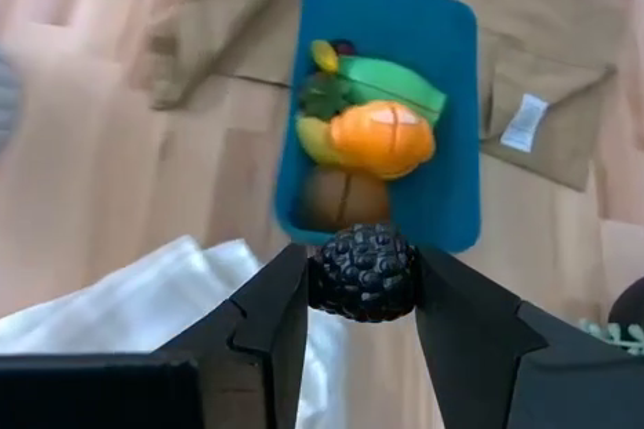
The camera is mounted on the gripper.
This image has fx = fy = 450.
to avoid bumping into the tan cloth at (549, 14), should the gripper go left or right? left
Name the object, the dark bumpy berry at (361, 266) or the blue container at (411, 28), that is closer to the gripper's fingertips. the dark bumpy berry
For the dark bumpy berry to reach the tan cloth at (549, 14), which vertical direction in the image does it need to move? up
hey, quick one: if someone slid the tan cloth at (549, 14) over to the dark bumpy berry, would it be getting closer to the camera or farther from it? closer
